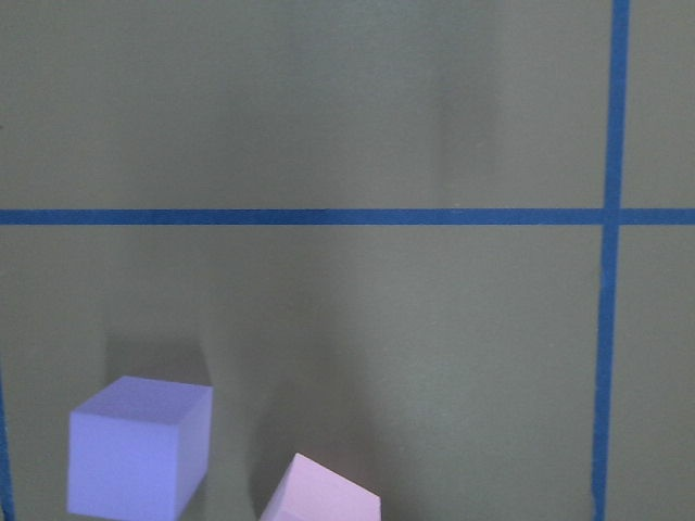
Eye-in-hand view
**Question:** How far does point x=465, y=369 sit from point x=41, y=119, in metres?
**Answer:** 0.315

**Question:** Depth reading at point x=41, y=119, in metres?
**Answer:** 0.318

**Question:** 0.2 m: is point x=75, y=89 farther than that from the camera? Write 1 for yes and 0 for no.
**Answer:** 1

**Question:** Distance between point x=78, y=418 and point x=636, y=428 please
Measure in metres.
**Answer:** 0.340

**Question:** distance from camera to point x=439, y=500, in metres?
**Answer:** 0.338

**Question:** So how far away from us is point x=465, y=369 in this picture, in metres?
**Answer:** 0.326

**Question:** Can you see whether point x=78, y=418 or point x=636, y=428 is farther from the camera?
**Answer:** point x=636, y=428

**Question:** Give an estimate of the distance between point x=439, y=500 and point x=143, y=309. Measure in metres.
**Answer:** 0.235

